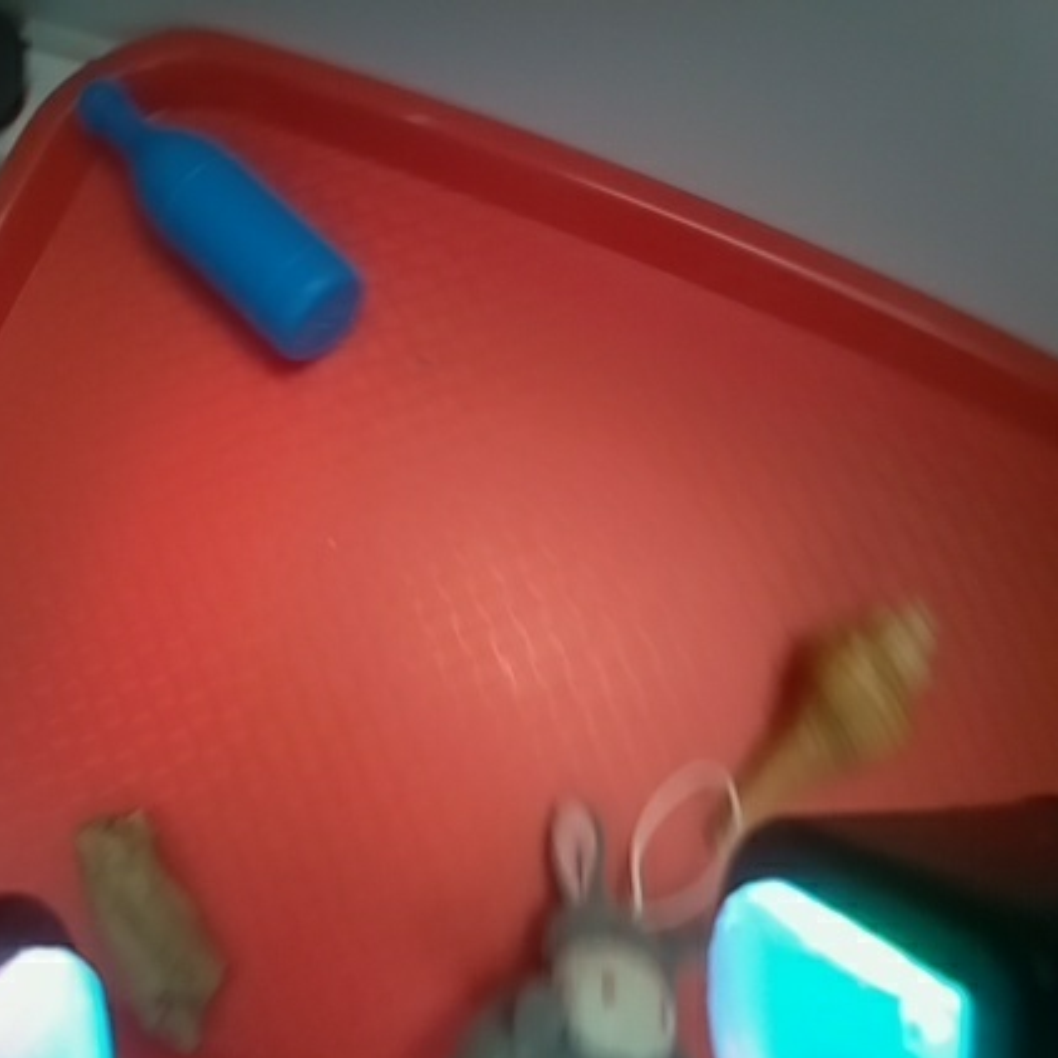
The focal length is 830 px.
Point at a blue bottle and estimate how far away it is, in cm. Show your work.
Pixel: (274, 269)
Edge pixels: (176, 251), (251, 174)
Size in pixels = sqrt((251 - 176)^2 + (251 - 174)^2) = 107 px
Physical size: about 3.2 cm
Depth = focal length * physical size / size in pixels = 830 * 3.2 / 107 = 24.8 cm
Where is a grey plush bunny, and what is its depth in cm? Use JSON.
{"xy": [565, 1051], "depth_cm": 19.7}
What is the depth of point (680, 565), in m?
0.245
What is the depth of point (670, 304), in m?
0.260
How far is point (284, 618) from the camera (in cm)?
24.2
